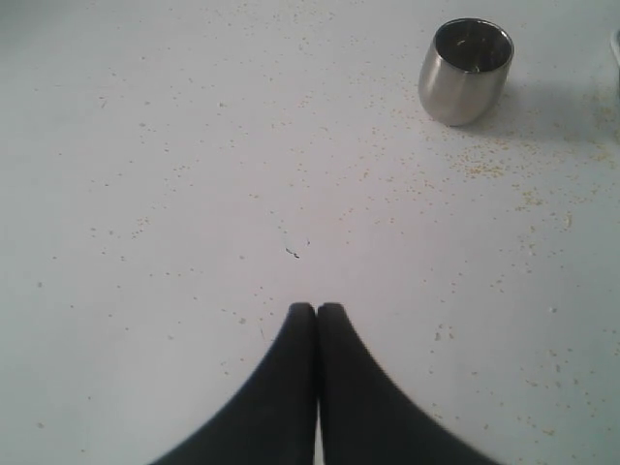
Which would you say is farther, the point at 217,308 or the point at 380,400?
the point at 217,308

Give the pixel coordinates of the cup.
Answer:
(465,70)

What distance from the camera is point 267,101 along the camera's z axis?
48.4 cm

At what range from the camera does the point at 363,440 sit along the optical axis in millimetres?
64

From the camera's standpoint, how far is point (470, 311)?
37.0cm

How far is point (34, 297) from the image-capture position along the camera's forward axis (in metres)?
0.385

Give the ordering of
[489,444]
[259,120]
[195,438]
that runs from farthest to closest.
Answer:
[259,120] > [489,444] > [195,438]

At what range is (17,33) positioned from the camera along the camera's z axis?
1.793 ft

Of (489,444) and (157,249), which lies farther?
(157,249)

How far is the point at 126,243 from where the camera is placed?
1.335 ft

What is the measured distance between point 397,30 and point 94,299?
0.406 meters

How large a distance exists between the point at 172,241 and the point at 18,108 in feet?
0.768

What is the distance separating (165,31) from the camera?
54.0cm

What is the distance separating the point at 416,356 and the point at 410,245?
0.091 meters

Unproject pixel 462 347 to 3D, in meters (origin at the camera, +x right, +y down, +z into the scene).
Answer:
(0.114, 0.101, 0.356)

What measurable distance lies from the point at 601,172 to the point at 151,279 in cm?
40.1

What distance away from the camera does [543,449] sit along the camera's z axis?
0.321 metres

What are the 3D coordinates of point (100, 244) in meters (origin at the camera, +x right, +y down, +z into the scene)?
(-0.176, 0.028, 0.407)
